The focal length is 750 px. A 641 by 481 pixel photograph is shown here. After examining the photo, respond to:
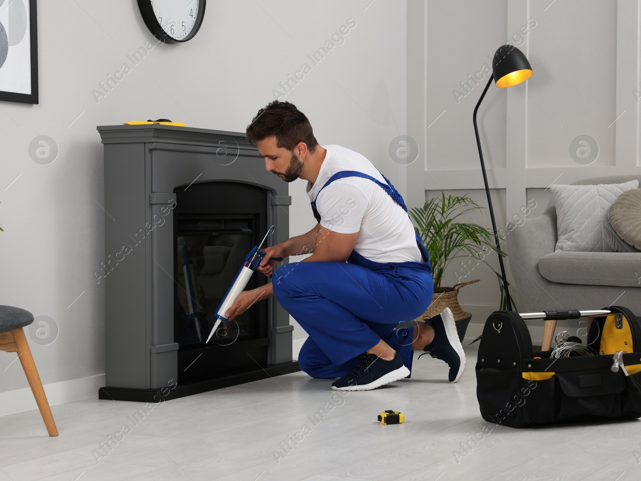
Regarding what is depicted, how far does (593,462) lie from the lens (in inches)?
73.1

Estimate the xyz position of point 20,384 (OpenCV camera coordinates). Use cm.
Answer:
(-102, 49, 254)

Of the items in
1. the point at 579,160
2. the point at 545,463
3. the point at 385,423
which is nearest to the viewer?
the point at 545,463

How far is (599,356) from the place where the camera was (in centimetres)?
221

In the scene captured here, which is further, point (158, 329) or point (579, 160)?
point (579, 160)

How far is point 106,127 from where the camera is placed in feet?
8.80

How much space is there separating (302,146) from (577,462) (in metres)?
1.40

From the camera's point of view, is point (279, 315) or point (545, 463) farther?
point (279, 315)

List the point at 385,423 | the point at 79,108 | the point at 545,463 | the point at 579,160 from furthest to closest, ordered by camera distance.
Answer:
the point at 579,160
the point at 79,108
the point at 385,423
the point at 545,463

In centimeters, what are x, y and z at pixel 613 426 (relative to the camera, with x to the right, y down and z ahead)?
(86, 55, 222)

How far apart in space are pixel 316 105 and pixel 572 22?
5.03 feet

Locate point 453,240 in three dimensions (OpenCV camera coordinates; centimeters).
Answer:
(76, 0, 427)

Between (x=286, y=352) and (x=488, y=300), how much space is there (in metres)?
1.64

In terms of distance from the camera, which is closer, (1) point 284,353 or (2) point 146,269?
(2) point 146,269

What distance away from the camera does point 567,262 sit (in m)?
3.41

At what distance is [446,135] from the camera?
4616 millimetres

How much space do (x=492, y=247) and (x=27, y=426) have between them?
275 centimetres

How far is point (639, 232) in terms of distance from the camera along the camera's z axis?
11.3 feet

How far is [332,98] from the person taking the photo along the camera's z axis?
4055mm

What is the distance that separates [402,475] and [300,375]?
1463mm

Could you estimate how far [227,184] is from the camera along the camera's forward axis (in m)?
3.04

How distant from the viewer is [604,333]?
2430mm

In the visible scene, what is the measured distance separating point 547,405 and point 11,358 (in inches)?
68.1
